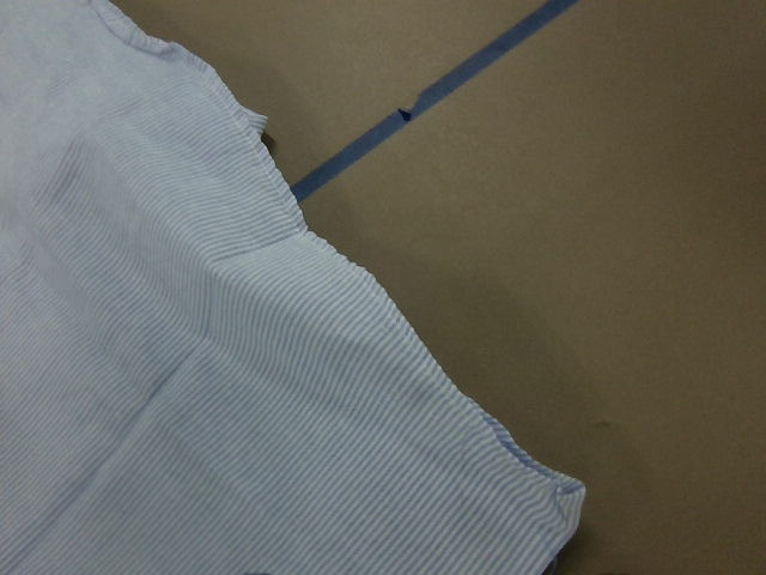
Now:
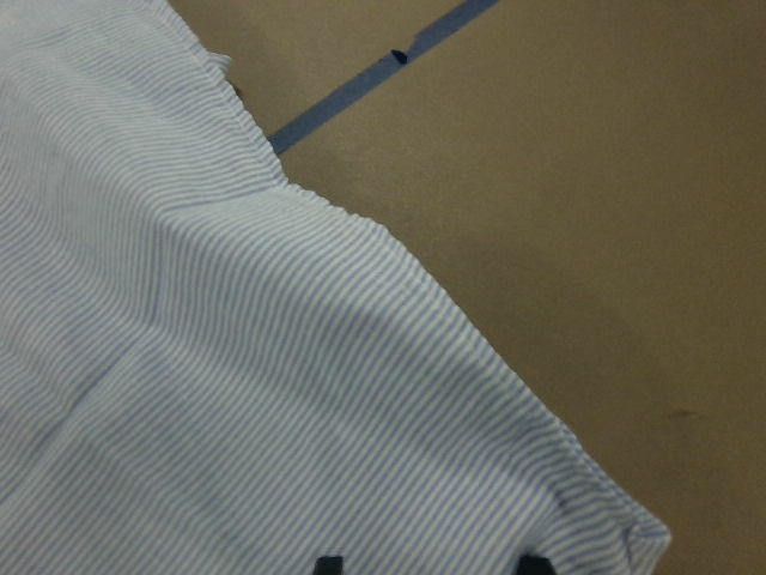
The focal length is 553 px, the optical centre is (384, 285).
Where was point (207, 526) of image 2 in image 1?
[246, 487]
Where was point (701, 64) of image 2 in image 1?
[658, 126]
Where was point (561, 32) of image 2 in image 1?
[541, 94]
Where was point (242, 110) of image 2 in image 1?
[273, 169]
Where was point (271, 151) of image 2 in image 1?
[295, 203]
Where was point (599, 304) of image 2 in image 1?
[548, 333]
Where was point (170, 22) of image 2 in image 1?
[219, 90]
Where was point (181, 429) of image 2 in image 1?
[228, 416]
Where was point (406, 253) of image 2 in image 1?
[387, 298]
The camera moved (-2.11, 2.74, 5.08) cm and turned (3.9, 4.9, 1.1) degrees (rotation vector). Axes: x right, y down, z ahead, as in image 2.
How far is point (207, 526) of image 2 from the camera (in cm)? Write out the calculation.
In image 1: (246, 487)
Lens distortion: small
Corrected for the turn = (246, 487) rotated by (-3.9, -4.9, -1.1) degrees = (194, 540)
Disparity in y = 540 - 526 = 14 px
Pixels from centre = 540 - 285 = 255 px
Depth = (focal length * move down - pixels from centre * move ahead) / disparity = (553 * 2.74 - 255 * 5.08) / 14 = (1515.22 - 1295.4) / 14 = 219.82 / 14 = 15.7 cm
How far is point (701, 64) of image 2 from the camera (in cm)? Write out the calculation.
In image 1: (658, 126)
Lens distortion: small
Corrected for the turn = (658, 126) rotated by (-3.9, -4.9, -1.1) degrees = (595, 167)
Disparity in x = 595 - 701 = -106 px
Pixels from centre = 595 - 384 = 211 px
Depth = (focal length * move right - pixels from centre * move ahead) / disparity = (553 * (-2.11) - 211 * 5.08) / (-106) = (-1166.83 - 1071.88) / (-106) = -2238.71 / (-106) = 21.1 cm
